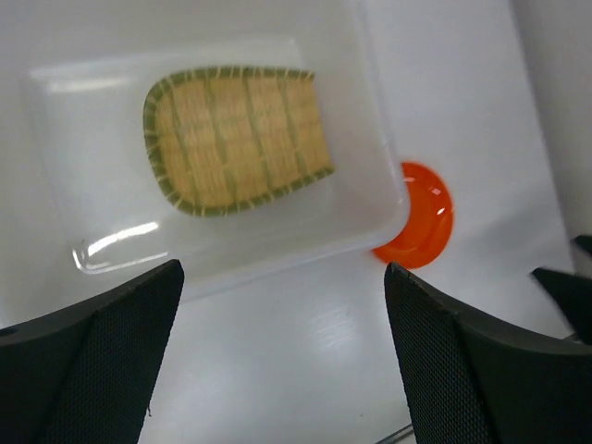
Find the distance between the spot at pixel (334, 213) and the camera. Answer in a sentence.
It's roughly 49.1 cm from the lens.

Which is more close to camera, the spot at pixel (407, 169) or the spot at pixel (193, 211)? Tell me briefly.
The spot at pixel (193, 211), it seems.

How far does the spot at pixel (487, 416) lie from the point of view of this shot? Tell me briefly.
6.8 cm from the camera.

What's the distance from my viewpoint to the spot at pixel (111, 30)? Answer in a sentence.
I'd estimate 38.1 cm.

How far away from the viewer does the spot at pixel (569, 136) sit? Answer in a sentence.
It's roughly 58.2 cm from the lens.

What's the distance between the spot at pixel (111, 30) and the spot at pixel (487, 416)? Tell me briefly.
Around 46.0 cm.

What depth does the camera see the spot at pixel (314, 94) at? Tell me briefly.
Looks like 45.1 cm.

